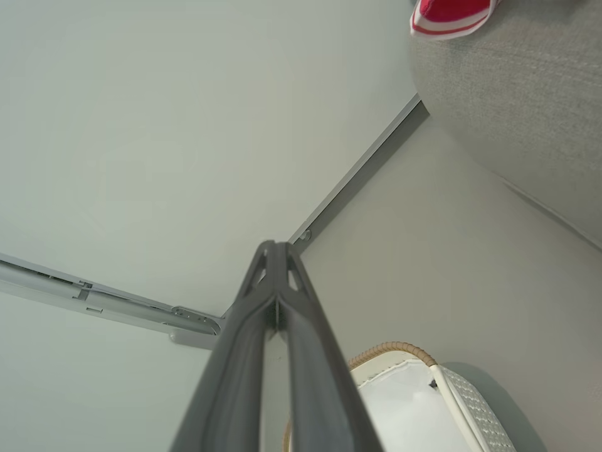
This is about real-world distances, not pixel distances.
Query: how far away is the point at (482, 388) from the point at (493, 344)
No need to be exact. Answer in a sentence.
Result: The real-world distance between the point at (493, 344) and the point at (482, 388) is approximately 61 mm.
Query: Kindly provide the distance between the point at (157, 282) and the point at (351, 22). No need to be exact. Answer in a sentence.
Result: Taking depth into account, the point at (157, 282) and the point at (351, 22) are 772 mm apart.
Query: What distance separates the point at (15, 317) from the camera? No need to be exact. Answer in a sentence.
Result: From the lens, the point at (15, 317) is about 560 mm away.
Query: Nearer to camera: the point at (351, 22), or the point at (493, 344)? Answer in a sentence.
Result: Comparing how far the point at (351, 22) and the point at (493, 344) are from the camera, the nearer is the point at (493, 344).
Query: whats closer to the camera the point at (482, 388) or the point at (164, 378)
Answer in a sentence.
Result: In this photo, of the point at (482, 388) and the point at (164, 378), the one closer to the camera is the point at (482, 388).
Query: Which is at less depth: the point at (81, 120) or the point at (157, 282)? Answer in a sentence.
Result: Between the point at (81, 120) and the point at (157, 282), the lens is nearest to the point at (81, 120).
Query: Now find how far the point at (81, 120) is from the point at (164, 378). No need to be exact. Answer in a sentence.
Result: The segment joining the point at (164, 378) and the point at (81, 120) has a length of 596 mm.
